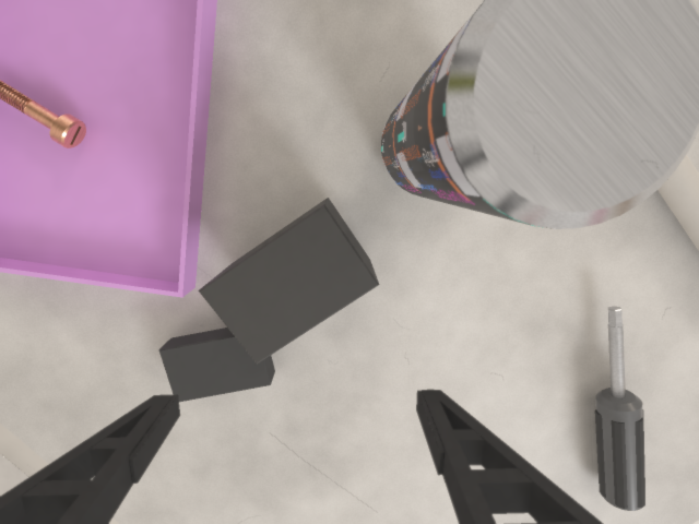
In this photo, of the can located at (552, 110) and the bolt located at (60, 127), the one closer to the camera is the can.
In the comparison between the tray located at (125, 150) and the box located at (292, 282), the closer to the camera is the box.
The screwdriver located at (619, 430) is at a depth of 219 mm.
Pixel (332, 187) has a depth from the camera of 208 mm.
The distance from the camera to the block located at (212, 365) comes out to 210 mm.
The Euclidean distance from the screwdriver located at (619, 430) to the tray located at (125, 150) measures 308 mm.
